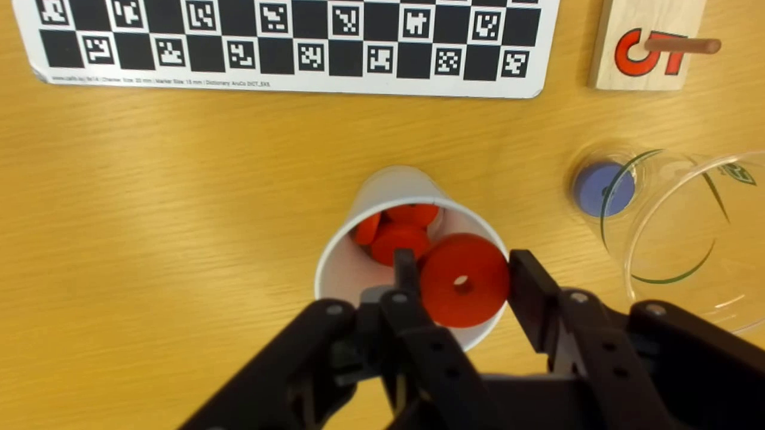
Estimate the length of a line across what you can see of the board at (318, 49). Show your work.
Real size ≈ 29.9 cm
Edge pixels: (26, 49), (550, 49)
Apparent size = 550 - 26 = 524 px
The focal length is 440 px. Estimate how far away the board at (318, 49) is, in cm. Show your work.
Distance = focal length * real size / apparent size = 440 * 29.9 / 524 = 25.1 cm
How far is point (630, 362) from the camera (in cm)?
9.1
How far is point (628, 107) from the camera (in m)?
0.279
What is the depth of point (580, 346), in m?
0.097
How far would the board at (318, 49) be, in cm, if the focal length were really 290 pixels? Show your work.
Distance = focal length * real size / apparent size = 290 * 29.9 / 524 = 16.5 cm
